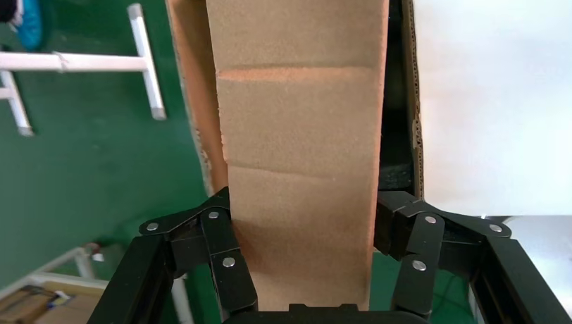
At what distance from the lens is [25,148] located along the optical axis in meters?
1.85

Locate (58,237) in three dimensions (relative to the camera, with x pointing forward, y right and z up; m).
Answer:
(2.051, -1.558, -0.514)

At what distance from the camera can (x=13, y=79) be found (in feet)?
5.63

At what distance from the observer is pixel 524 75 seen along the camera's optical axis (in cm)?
44.1

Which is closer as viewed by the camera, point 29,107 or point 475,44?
point 475,44

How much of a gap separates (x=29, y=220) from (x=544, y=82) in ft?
9.06

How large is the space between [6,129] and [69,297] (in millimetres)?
1208

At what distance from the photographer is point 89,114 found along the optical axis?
1610 mm

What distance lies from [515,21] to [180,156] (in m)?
1.40

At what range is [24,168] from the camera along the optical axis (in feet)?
6.28

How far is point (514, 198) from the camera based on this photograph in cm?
48.2

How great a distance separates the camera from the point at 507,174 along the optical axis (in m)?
0.48

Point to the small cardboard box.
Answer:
(299,135)

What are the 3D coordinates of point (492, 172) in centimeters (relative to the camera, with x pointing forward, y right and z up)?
(48.3, 32.5, -1.6)

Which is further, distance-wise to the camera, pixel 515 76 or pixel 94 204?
pixel 94 204

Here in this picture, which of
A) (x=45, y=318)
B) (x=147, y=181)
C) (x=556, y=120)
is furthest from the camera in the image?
(x=147, y=181)

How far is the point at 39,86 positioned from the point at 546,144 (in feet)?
7.04

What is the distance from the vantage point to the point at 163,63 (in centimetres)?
139.2
